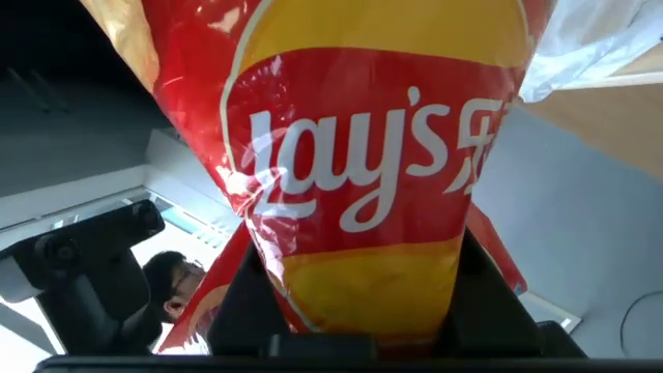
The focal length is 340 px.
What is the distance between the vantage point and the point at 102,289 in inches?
7.48

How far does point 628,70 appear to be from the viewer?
0.333 meters
